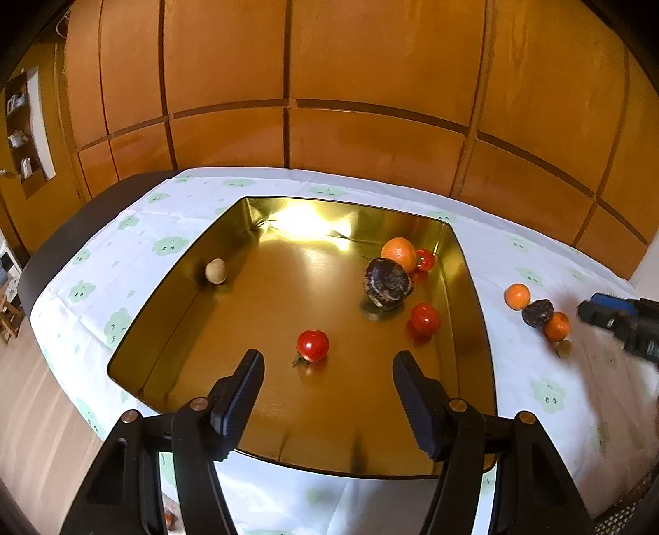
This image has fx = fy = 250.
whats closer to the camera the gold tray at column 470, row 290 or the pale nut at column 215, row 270 The gold tray, it seems.
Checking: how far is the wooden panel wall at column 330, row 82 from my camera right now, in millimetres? Somewhere near 382 millimetres.
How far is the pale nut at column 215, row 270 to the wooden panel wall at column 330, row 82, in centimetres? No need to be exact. I get 43 centimetres.
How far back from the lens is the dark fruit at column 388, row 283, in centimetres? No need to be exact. About 23 centimetres.
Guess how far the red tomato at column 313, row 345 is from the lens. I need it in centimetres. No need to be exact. Roughly 19 centimetres.
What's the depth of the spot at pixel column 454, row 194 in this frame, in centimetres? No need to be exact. Roughly 48 centimetres from the viewpoint.
